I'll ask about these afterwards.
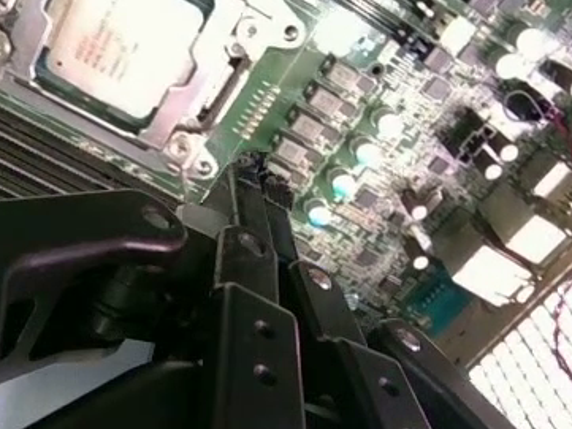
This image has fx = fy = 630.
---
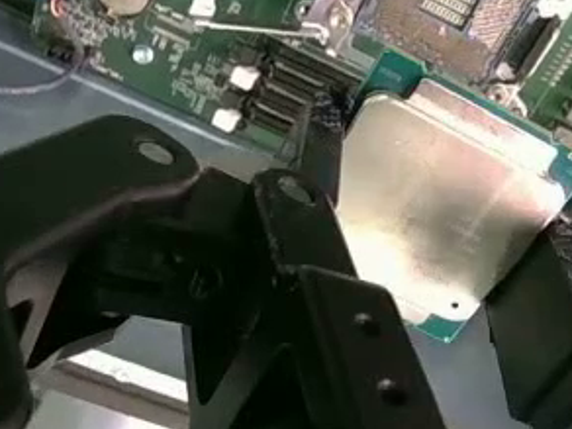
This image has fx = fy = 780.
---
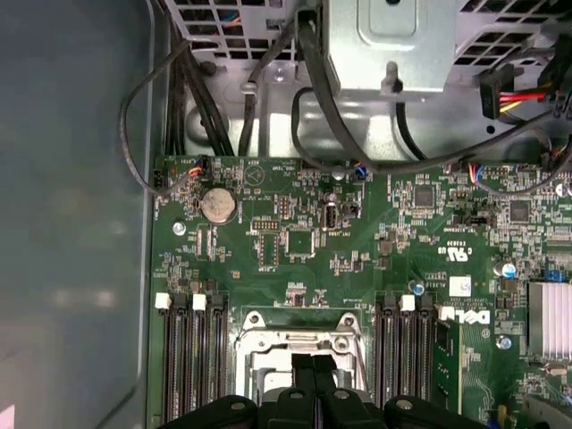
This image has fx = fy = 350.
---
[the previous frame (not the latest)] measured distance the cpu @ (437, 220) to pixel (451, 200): 0.2 inches
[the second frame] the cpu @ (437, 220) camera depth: 5.7 inches
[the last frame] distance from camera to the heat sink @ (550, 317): 7.7 inches
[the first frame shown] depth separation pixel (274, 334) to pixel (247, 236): 1.3 inches
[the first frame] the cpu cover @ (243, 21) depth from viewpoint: 7.9 inches
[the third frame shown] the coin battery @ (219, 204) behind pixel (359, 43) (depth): 2.9 inches
